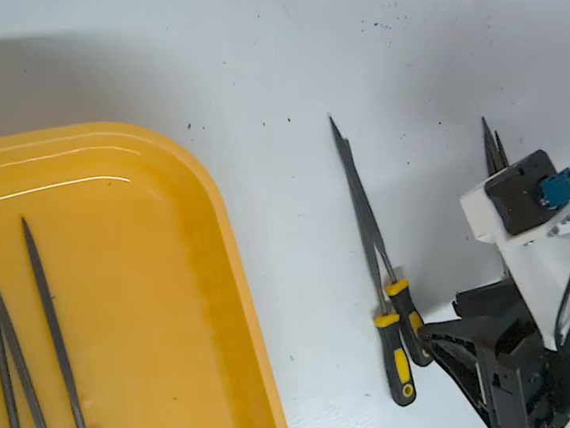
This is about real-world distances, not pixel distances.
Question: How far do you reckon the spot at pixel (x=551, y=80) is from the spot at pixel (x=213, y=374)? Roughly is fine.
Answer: Estimated: 36 cm.

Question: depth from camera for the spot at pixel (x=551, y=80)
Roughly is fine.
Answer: 43 cm from the camera.

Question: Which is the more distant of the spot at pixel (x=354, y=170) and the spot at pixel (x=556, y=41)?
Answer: The spot at pixel (x=556, y=41) is farther.

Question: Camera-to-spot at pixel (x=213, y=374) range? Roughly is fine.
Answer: Looks like 33 cm.

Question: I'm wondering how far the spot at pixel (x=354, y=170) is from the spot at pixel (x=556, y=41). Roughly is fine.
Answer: Looks like 24 cm.

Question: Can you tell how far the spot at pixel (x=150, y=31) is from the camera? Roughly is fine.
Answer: I'd estimate 33 cm.

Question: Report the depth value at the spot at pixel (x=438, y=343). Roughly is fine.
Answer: Roughly 34 cm.

